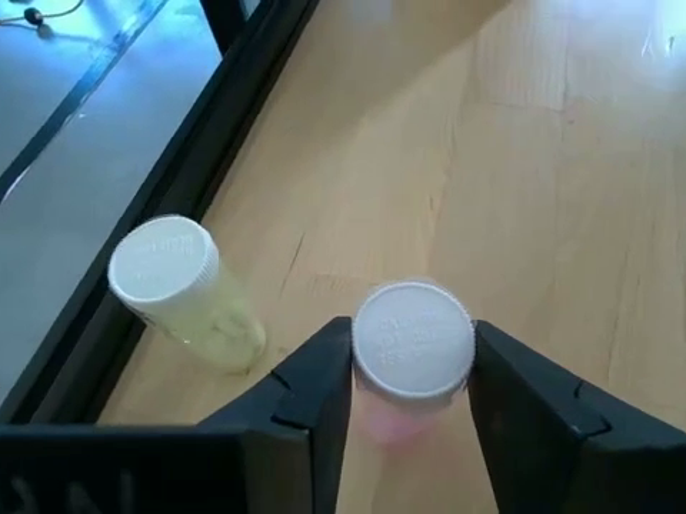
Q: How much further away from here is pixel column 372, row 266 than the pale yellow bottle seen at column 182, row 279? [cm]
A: About 6.5 cm
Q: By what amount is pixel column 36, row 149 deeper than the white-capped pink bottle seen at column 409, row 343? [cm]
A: About 150.8 cm
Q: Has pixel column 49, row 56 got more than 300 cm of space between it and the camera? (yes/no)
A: No
